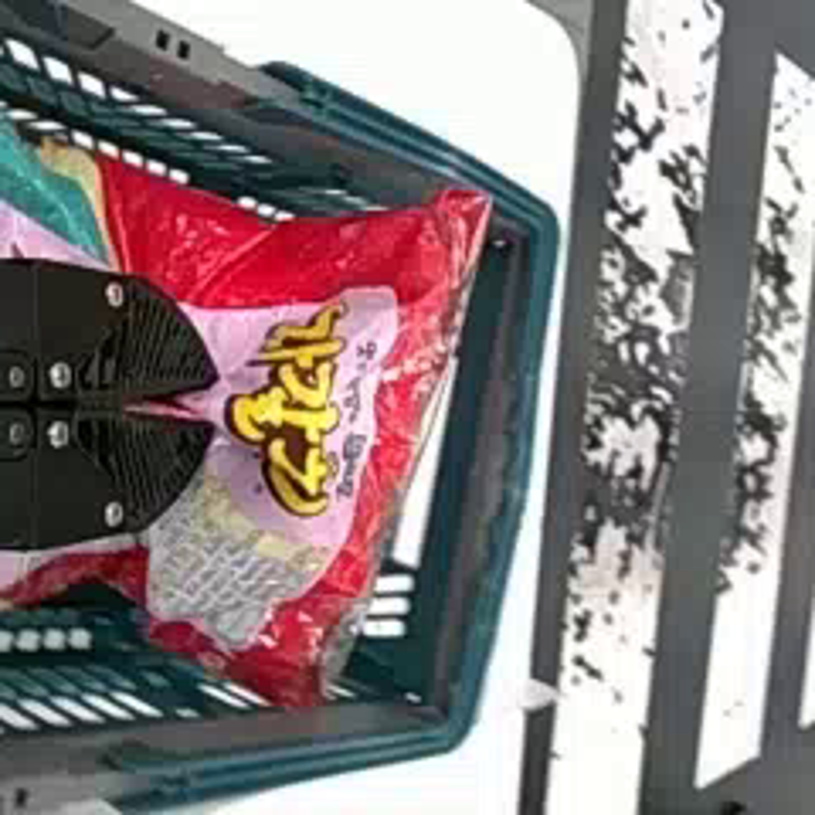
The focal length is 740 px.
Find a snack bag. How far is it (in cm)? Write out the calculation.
Location: (320, 297)
Edge pixels: (186, 653), (287, 223)
Size in the image = √((287 - 186)² + (653 - 223)²) = 442 px
True size ≈ 15.6 cm
Depth = focal length · true size / size in the image = 740 · 15.6 / 442 = 26.1 cm
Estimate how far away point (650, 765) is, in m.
2.080
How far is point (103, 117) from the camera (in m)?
0.263
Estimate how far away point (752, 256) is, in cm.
220.6
